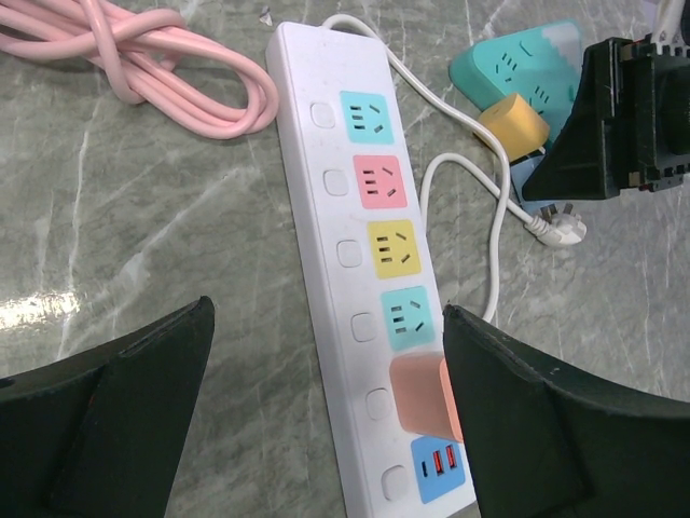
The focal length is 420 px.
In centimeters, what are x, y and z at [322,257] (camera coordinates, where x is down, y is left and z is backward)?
(-0.2, 1.1, -23.0)

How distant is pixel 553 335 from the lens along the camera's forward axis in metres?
0.36

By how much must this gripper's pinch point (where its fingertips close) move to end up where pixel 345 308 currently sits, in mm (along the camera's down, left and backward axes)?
(7, -7, -81)

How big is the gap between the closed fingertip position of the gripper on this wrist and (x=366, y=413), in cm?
9.8

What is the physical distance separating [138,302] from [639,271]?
0.48m

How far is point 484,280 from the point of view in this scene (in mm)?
329

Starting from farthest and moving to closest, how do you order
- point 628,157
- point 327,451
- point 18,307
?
point 628,157 → point 327,451 → point 18,307

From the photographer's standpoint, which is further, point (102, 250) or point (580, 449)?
point (102, 250)

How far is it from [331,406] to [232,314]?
75 millimetres

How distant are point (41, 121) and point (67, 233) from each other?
5.7cm

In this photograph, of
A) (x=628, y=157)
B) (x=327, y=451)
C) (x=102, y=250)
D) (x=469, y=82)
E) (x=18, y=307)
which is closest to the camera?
(x=18, y=307)

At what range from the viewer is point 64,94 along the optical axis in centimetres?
21.0

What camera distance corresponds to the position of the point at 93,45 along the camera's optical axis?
0.608ft

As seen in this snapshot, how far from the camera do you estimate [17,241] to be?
0.621 feet

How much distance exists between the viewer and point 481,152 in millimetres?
358

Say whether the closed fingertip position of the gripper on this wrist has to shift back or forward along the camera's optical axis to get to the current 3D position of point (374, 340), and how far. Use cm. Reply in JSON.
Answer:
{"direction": "forward", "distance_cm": 8.5}

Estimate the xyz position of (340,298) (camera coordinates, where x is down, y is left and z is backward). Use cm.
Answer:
(2.0, 0.2, -23.0)

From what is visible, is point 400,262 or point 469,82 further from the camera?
point 469,82

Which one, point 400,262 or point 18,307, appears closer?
point 18,307

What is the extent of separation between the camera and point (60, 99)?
0.686ft

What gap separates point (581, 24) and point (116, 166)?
54.0 centimetres

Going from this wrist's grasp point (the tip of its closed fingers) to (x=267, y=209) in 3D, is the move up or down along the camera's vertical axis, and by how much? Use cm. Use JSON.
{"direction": "up", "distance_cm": 4.9}

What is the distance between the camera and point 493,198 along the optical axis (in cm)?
35.4

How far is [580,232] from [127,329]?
0.35 metres

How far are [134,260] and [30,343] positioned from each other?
0.06 meters

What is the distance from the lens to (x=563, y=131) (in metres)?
0.31

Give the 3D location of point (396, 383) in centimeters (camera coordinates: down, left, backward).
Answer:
(6.6, -2.9, -22.9)
